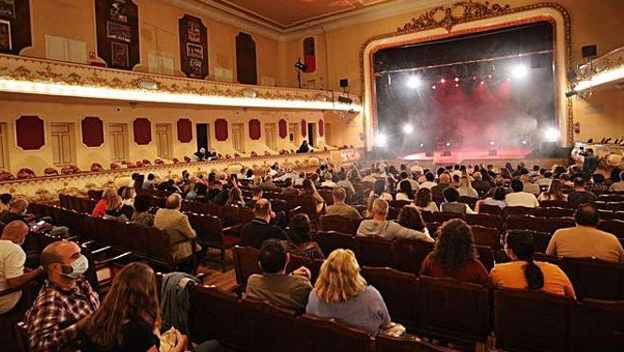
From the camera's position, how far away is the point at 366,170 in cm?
1194

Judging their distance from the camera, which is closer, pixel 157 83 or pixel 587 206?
pixel 587 206

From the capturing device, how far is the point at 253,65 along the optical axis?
18.3 m

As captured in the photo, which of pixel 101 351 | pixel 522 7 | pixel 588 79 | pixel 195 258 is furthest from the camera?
pixel 522 7

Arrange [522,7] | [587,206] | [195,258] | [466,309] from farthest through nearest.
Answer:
1. [522,7]
2. [195,258]
3. [587,206]
4. [466,309]

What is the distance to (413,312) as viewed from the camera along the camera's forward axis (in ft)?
8.93

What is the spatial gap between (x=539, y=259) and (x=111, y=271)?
4.38 m

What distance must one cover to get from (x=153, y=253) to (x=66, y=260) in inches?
93.1

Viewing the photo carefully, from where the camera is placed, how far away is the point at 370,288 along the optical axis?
2203mm

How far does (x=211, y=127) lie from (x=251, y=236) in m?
12.3

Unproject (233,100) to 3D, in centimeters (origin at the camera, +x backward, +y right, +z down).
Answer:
(-1432, -299, -294)

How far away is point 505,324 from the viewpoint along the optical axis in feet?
7.54

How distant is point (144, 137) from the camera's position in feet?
43.5

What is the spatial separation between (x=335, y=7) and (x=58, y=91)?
11.7 m

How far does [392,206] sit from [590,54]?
39.9 ft

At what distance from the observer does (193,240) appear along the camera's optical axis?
185 inches

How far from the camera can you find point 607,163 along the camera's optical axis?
10801 mm

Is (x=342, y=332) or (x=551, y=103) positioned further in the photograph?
(x=551, y=103)

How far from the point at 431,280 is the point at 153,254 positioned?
3.31 metres

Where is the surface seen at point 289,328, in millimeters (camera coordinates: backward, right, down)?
(-2152, -118, 852)

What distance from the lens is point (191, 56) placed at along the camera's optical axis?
1529cm

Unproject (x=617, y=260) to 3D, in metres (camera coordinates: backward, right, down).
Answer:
(-2.86, 2.45, 0.67)

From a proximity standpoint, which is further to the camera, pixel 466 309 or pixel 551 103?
pixel 551 103
